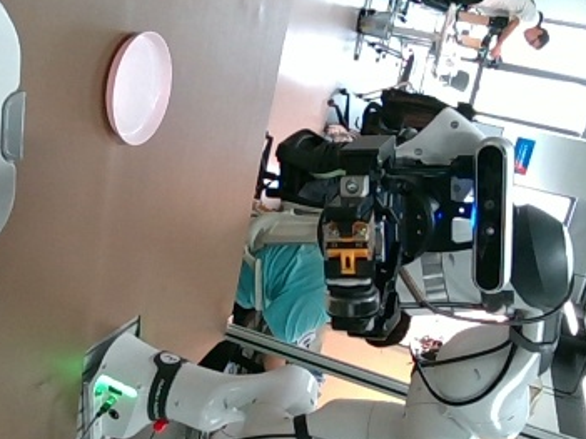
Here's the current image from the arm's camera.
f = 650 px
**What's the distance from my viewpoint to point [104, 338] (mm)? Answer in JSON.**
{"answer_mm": 1028}

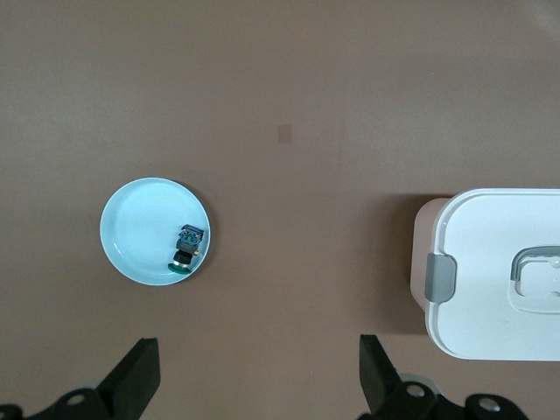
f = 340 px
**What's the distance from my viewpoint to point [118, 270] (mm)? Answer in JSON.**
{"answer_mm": 593}

